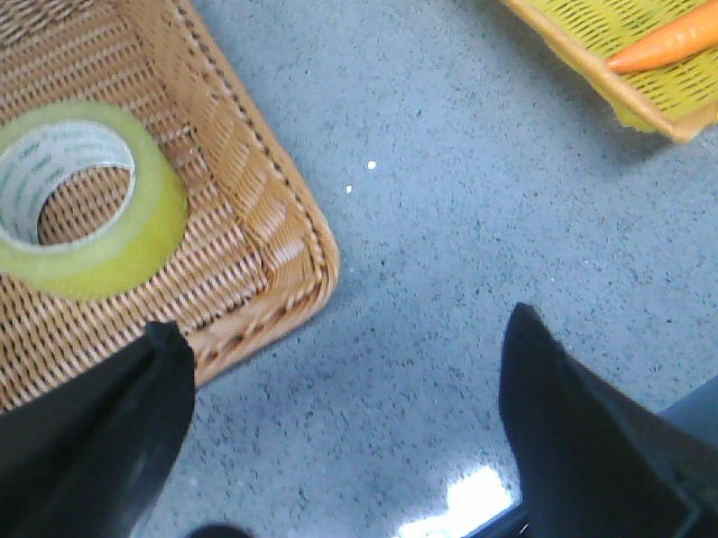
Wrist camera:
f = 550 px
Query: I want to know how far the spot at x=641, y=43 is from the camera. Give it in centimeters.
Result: Its depth is about 36.0 centimeters.
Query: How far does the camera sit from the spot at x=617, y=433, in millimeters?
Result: Its depth is about 76 millimeters.
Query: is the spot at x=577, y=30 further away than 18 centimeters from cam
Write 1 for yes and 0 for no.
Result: 1
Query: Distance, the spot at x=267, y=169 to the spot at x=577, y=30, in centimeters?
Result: Looks like 25.4 centimeters.
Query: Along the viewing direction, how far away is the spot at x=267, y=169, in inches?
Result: Approximately 12.0 inches.
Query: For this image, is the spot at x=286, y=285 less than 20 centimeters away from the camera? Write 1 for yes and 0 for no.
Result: 0
